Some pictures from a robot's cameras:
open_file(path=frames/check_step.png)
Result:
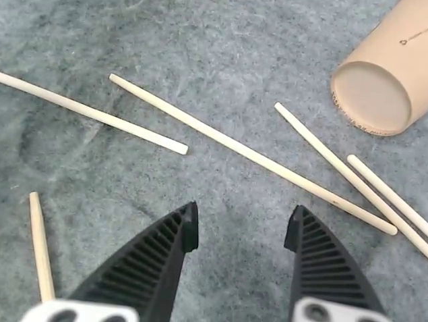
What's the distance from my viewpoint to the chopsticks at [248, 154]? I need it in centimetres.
18
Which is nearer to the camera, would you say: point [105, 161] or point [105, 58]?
point [105, 161]
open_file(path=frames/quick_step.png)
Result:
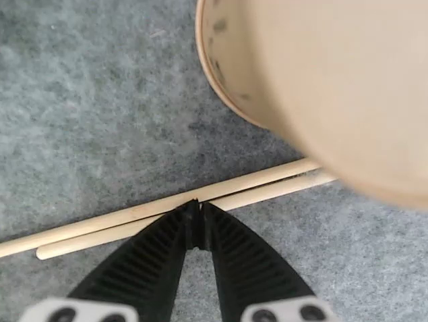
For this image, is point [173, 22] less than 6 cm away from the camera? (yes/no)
no
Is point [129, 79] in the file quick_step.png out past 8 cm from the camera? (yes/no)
yes
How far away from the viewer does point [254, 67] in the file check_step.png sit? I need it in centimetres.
21
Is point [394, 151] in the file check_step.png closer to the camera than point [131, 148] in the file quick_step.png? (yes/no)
no
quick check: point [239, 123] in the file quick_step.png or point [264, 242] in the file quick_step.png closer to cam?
point [264, 242] in the file quick_step.png
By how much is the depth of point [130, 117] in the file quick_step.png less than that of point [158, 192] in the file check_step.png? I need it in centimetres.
5
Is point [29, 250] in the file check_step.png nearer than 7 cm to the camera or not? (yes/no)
no
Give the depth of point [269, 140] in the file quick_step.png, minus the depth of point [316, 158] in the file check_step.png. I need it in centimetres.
-5
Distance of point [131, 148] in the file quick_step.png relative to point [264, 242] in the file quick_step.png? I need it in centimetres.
7
